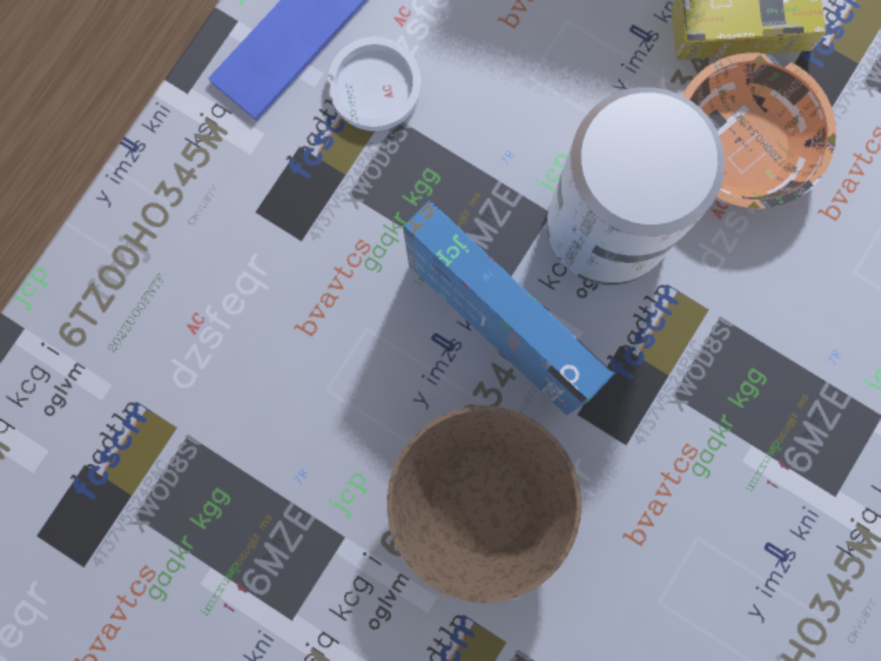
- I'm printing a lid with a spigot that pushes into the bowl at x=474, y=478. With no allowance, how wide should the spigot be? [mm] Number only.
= 87
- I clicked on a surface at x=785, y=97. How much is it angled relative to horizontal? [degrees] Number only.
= 57
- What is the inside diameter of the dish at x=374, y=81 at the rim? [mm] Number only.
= 42
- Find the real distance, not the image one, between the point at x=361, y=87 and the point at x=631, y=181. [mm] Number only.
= 193
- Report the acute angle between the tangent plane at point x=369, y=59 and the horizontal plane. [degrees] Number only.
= 1
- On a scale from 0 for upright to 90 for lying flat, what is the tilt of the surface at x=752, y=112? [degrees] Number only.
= 90
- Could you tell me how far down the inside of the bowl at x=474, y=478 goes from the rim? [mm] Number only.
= 46
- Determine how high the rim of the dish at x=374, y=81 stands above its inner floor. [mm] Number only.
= 7
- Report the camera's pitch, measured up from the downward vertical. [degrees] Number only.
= 8
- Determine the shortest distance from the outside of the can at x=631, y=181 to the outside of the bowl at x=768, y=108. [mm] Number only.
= 10
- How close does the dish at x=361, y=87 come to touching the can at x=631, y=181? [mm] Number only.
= 88
